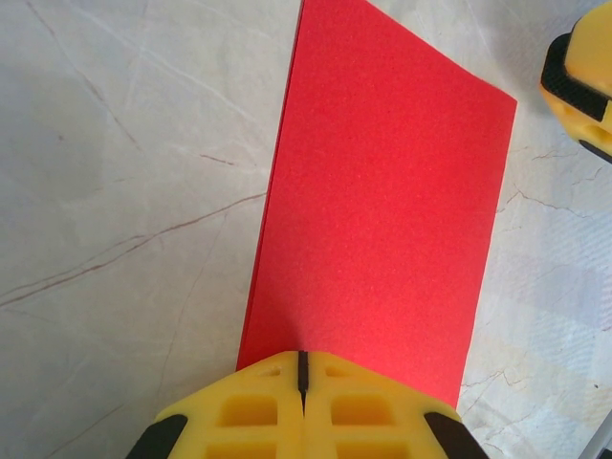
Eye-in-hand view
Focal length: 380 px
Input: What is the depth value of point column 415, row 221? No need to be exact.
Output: It's 0.11 m away.
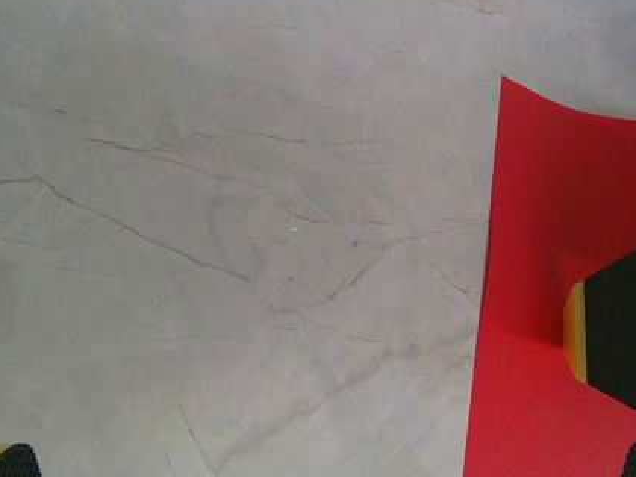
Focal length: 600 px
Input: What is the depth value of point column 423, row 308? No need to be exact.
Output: It's 0.20 m away.
